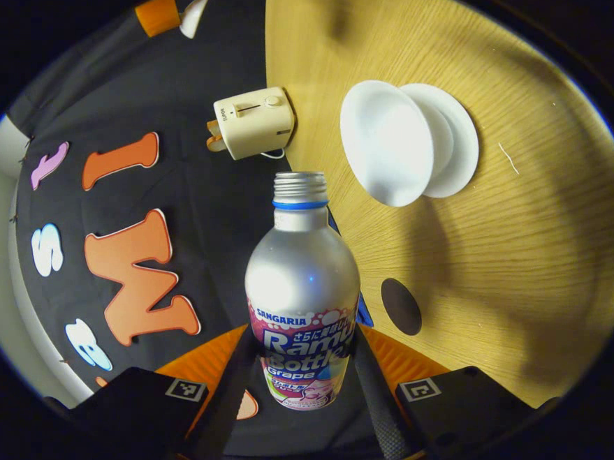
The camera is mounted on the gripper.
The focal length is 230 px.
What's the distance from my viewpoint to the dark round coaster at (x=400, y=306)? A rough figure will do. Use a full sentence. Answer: The dark round coaster at (x=400, y=306) sits 26 cm from the camera.
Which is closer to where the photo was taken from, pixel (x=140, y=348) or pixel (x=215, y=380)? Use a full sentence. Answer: Depth-wise, of pixel (x=140, y=348) and pixel (x=215, y=380), the nearer is pixel (x=215, y=380).
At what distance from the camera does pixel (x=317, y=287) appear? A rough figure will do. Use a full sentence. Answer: The camera sees pixel (x=317, y=287) at a depth of 9 cm.
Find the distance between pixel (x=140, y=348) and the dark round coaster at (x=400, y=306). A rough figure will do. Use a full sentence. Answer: Measured in 3D, the distance from pixel (x=140, y=348) to the dark round coaster at (x=400, y=306) is 66 cm.
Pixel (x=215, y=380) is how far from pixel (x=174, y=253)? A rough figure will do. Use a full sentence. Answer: The distance from pixel (x=174, y=253) to pixel (x=215, y=380) is 50 cm.
